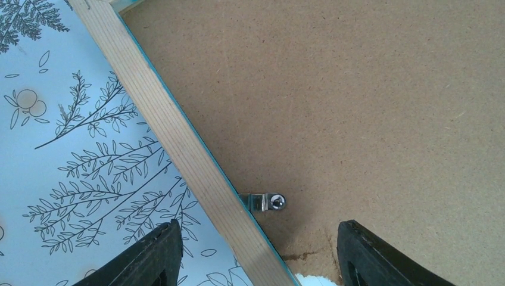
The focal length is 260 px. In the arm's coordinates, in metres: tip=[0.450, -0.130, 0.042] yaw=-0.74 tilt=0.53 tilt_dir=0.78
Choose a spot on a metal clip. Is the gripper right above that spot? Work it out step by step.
Metal clip: pixel (258, 202)
Spot straight below the gripper: (257, 228)
Error right in the image ≈ 0.000 m
Error up in the image ≈ 0.010 m
Image right, in the arm's axes = (cos(yaw), sin(yaw)) = (cos(-0.74), sin(-0.74)) = (0.738, -0.674)
Image up, in the arm's axes = (-sin(yaw), cos(yaw)) = (0.674, 0.738)
Move = error right × image right + error up × image up = 0.000 × (0.738, -0.674) + 0.010 × (0.674, 0.738) = (0.007, 0.007) m
Target = tip + move = (0.450, -0.130) + (0.007, 0.007) = (0.457, -0.123) m
Length of the move = √(0.007² + 0.007²) = 0.010 m
Lined up (within 0.02 m)? 0.010 < 0.02, so yes
